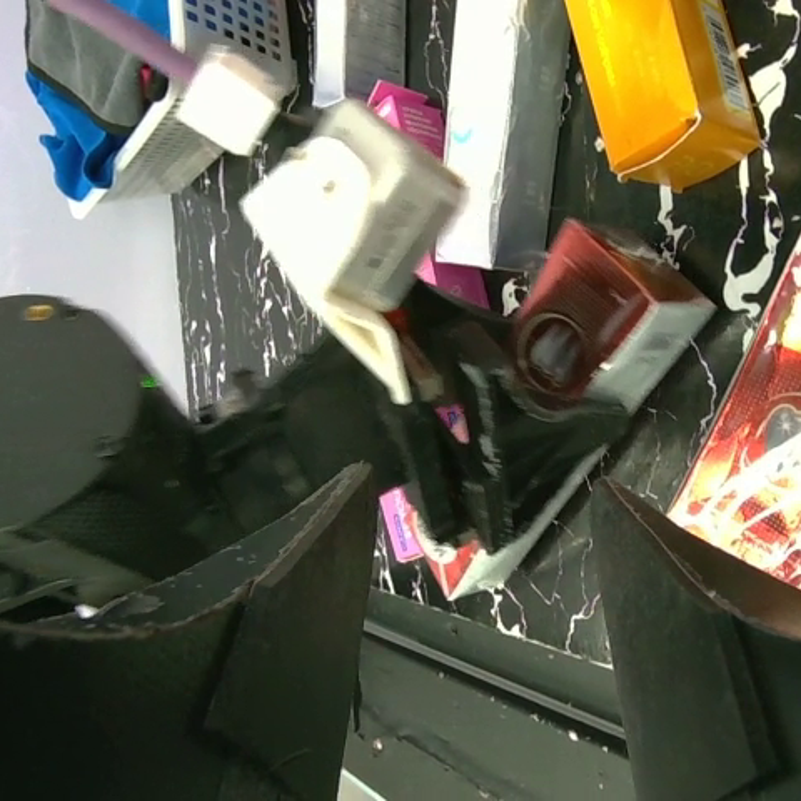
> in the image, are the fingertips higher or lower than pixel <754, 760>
In the image, the fingertips appear higher than pixel <754, 760>.
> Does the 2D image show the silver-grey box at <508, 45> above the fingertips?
Yes.
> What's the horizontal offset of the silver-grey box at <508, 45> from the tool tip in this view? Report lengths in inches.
From here, 0.5 in right.
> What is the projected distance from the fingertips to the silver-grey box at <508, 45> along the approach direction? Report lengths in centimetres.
23.4 cm or so.
